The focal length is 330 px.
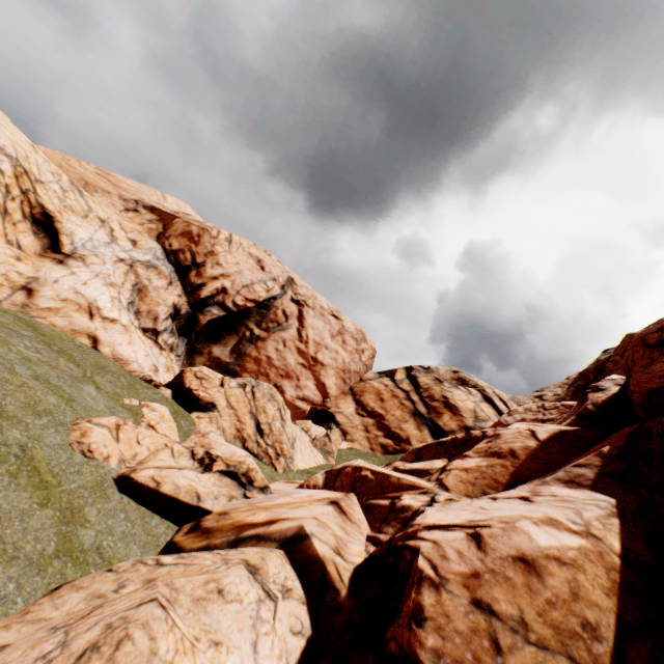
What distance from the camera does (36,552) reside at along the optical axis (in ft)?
23.9

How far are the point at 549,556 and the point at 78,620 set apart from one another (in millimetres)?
8187

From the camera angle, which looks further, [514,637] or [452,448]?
[452,448]

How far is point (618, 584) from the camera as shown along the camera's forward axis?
260 inches

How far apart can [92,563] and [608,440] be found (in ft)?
52.9

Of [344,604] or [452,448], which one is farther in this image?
[452,448]

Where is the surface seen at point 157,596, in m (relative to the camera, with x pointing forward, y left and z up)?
(5.05, 2.66, -4.02)

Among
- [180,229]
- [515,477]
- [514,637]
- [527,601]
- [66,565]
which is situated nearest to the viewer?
[514,637]

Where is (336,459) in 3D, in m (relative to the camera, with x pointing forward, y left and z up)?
(26.59, -0.37, -10.18)

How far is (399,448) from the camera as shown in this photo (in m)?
30.9

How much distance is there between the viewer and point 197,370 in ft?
69.8

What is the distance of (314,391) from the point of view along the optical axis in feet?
117

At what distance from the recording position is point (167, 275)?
93.4ft

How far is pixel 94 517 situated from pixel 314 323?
30025 mm

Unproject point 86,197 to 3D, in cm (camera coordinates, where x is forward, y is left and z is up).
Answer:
(2464, 1821, 997)

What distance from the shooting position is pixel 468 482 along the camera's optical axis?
12.6 m

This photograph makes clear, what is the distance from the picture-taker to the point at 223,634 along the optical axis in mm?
5188

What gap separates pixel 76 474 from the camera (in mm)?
9539

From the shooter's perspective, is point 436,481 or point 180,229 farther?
point 180,229

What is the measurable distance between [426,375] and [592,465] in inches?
1148

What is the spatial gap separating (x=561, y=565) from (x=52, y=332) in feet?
74.5

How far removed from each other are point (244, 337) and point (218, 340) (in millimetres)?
2542

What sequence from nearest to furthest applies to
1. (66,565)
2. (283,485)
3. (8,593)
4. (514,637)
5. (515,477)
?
(514,637) → (8,593) → (66,565) → (515,477) → (283,485)
